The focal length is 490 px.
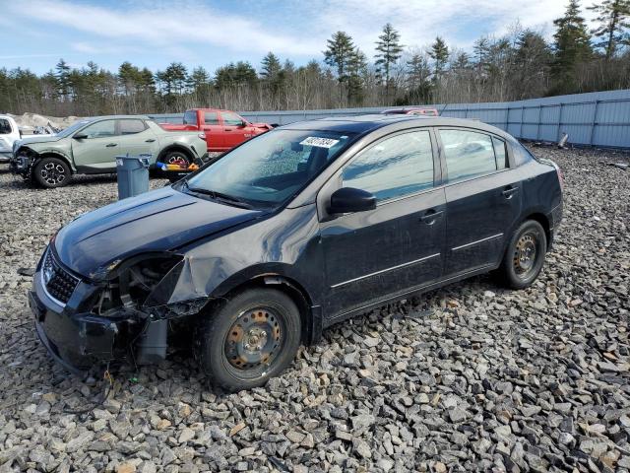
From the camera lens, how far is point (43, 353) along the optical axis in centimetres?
356

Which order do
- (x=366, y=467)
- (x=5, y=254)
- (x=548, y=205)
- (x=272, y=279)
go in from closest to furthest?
(x=366, y=467)
(x=272, y=279)
(x=548, y=205)
(x=5, y=254)

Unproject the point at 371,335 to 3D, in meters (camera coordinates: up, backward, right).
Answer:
(-0.78, -3.86, 0.45)

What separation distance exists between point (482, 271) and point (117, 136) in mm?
10530

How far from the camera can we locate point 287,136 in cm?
409

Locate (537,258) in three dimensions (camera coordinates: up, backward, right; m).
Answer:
(-0.22, -4.79, 2.18)

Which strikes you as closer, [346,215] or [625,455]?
[625,455]

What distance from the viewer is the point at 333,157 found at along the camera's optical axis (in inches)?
136

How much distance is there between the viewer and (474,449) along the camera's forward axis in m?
2.62

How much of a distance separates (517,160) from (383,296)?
6.65ft

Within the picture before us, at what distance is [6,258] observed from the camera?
5922mm

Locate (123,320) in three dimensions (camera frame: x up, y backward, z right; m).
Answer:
(-0.46, -2.70, -1.06)

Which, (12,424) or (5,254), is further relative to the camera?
(5,254)

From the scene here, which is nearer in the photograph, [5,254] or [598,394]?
[598,394]

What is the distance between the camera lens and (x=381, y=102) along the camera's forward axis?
52000 mm

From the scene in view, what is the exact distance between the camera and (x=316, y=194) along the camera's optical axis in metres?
3.27

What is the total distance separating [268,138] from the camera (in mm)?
4266

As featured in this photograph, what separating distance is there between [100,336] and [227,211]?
109cm

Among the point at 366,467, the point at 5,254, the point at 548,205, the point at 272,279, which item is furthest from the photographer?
the point at 5,254

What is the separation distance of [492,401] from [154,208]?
2.61 metres

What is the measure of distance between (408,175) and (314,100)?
4627cm

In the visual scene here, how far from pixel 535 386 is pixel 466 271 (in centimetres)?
120

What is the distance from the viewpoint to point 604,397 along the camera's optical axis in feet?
10.1
